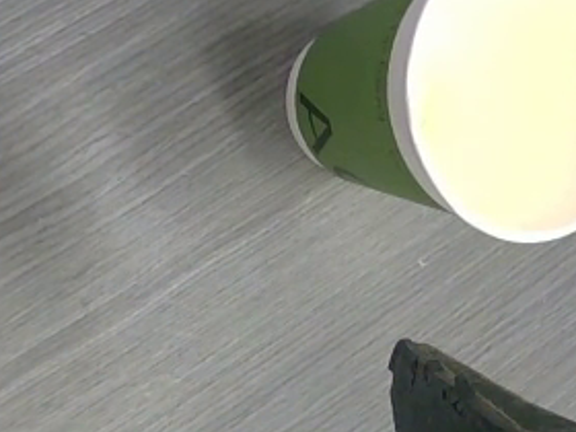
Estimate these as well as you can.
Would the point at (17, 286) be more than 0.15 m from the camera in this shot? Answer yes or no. yes
